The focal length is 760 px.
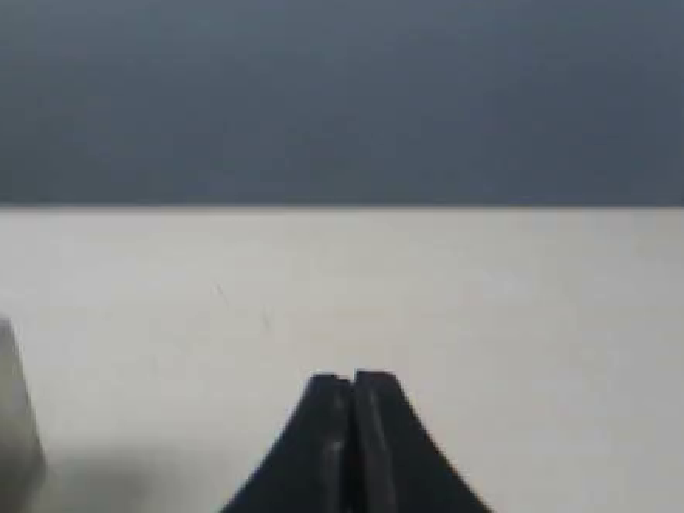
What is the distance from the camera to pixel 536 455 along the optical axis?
415 millimetres

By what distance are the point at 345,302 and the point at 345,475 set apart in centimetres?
46.2

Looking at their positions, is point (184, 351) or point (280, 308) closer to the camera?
point (184, 351)

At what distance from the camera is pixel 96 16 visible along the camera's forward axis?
2.936 ft

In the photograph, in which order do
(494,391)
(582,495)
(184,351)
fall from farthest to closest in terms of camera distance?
(184,351) → (494,391) → (582,495)

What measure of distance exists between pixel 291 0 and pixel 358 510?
33.07 inches

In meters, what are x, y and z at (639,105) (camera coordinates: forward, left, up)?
(0.899, -0.355, 0.180)

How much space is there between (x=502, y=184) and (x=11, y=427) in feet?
2.314

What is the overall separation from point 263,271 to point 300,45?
1.304 ft

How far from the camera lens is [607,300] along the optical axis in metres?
0.547

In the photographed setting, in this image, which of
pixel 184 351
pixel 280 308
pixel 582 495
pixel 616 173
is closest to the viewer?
pixel 582 495

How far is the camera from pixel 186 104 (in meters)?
0.941

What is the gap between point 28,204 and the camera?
1030 millimetres

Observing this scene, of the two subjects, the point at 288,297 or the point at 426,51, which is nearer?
the point at 288,297

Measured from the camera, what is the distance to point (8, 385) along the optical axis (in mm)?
386

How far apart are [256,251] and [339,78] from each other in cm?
36.2

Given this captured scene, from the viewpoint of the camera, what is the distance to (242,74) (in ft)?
3.010

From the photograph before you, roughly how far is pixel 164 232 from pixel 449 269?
0.247m

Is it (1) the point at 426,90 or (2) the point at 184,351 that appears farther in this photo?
(1) the point at 426,90

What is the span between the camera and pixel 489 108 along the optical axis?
0.915 metres

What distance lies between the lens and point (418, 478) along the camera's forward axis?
3.38 inches

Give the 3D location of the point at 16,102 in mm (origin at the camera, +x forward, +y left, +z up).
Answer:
(959, 406, 192)

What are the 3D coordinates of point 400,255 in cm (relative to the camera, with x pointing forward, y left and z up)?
(61.4, -4.7, 0.1)
